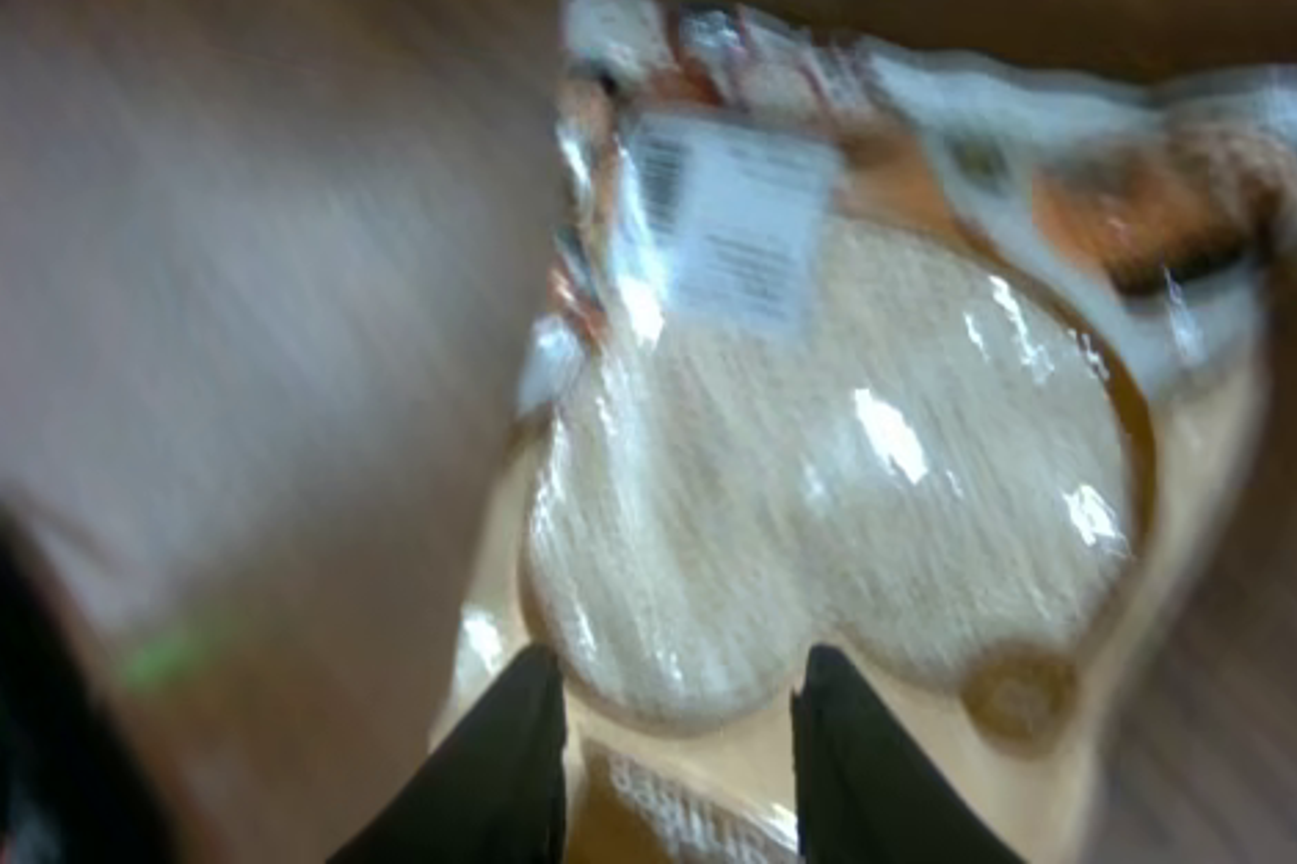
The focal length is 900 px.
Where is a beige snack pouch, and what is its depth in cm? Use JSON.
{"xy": [895, 382], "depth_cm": 19.3}
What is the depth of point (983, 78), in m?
0.177
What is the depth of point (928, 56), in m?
0.182
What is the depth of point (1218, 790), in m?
0.172
